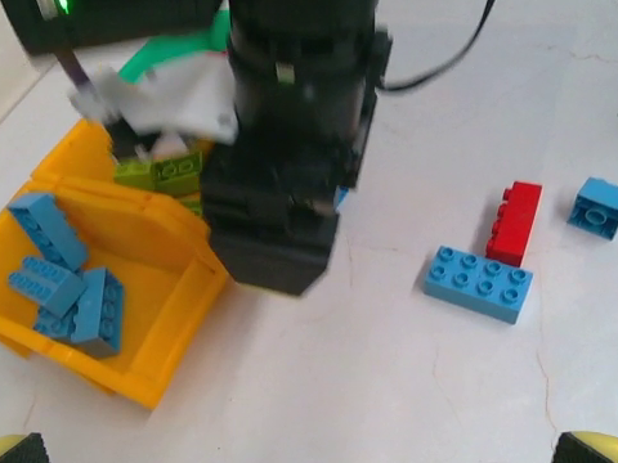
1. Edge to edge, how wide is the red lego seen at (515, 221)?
2.3 centimeters
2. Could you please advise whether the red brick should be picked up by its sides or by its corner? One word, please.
Sides
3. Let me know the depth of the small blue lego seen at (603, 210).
34.0 centimeters
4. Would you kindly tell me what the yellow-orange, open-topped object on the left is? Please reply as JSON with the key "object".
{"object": "bin"}
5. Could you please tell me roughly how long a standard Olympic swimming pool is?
An Olympic swimming pool is 50 metres long.
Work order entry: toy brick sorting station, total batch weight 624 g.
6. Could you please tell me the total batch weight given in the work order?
624 g
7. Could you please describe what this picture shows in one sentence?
A dark, blurry device hangs over a white surface with blue and red toy bricks on it, beside a yellow-orange bin holding more bricks.
